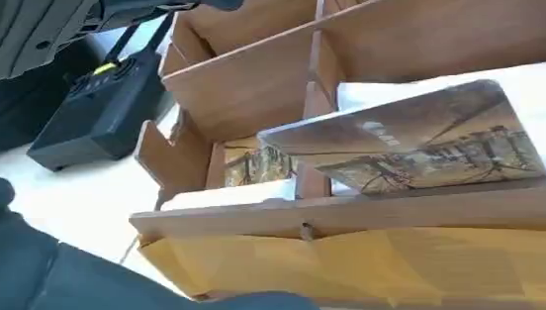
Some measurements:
Of the surface at (332, 268) and the surface at (409, 241), the one in front from the camera's view is the surface at (409, 241).
From the surface at (338, 57) to the surface at (332, 268) it is 8.6 cm.
The estimated depth of the surface at (85, 58) from the camera is 74.1 cm.
Along the camera's viewing axis, the surface at (338, 57) is 18.1 cm out.
The surface at (365, 268) lies at roughly 15.7 cm from the camera.
From the lens, the surface at (321, 74) is about 16.9 cm away.
The estimated depth of the surface at (417, 286) from the camera is 15.5 cm.
